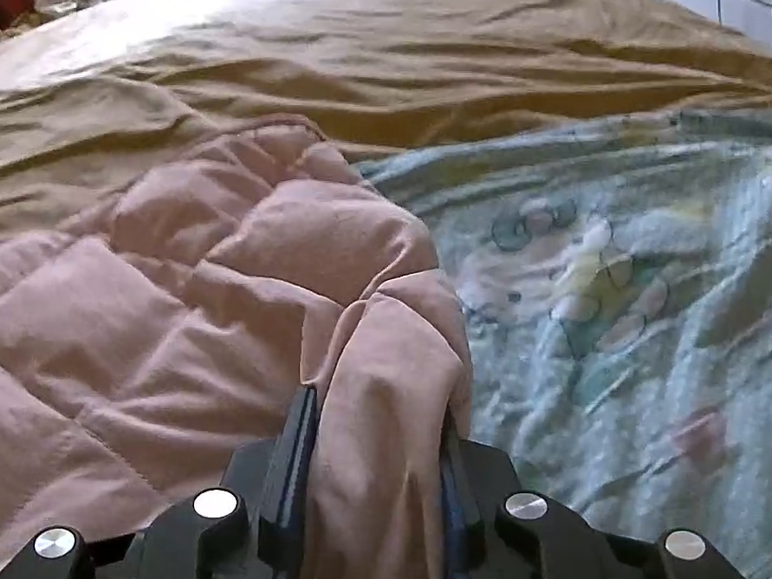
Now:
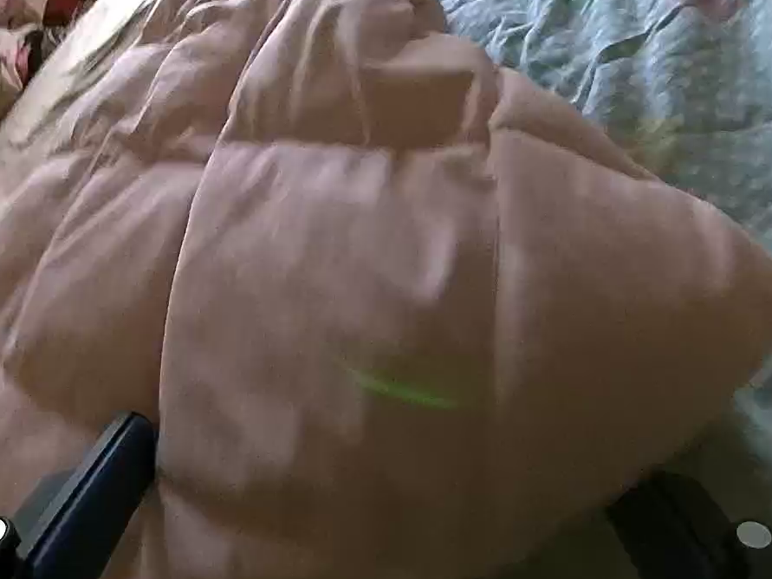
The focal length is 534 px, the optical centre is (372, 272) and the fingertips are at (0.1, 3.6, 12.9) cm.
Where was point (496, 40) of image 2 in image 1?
[491, 411]
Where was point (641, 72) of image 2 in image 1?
[629, 518]
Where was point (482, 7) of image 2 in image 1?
[482, 356]
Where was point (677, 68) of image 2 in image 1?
[662, 525]
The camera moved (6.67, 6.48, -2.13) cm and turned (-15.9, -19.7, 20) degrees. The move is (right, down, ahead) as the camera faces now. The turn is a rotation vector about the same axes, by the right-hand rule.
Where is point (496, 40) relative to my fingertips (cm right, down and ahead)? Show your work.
Same point in image 1: (491, 411)
Lens distortion: large, but it has little effect on this depth
Without the rotation = (491, 411) rotated by (15.9, 19.7, -20) degrees = (722, 181)
Disparity in x = 722 - 496 = 226 px
Pixels from centre = 722 - 372 = 350 px
Depth = (focal length * move right - pixels from centre * move ahead) / disparity = (534 * 6.67 - 350 * (-2.13)) / 226 = (3561.78 - (-745.5)) / 226 = 4307.28 / 226 = 19.1 cm
Right of the camera ~ 4.8 cm
Down from the camera ~ -9.1 cm
Offset = (right, down, depth) - fingertips = (4.8, -9.1, 19.1) - (0.1, 3.6, 12.9) = (4.7, -12.7, 6.2) cm
Between the fingers? no
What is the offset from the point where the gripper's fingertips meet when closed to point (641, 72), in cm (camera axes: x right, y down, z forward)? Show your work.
Same point in image 1: (629, 518)
Lens distortion: too large to triangulate
Depth by eye ~ 14.6 cm
Right of the camera ~ 8.6 cm
Down from the camera ~ -6.4 cm
Offset = (right, down, depth) - fingertips = (8.6, -6.4, 14.6) - (0.1, 3.6, 12.9) = (8.5, -10.0, 1.7) cm
Between the fingers? no
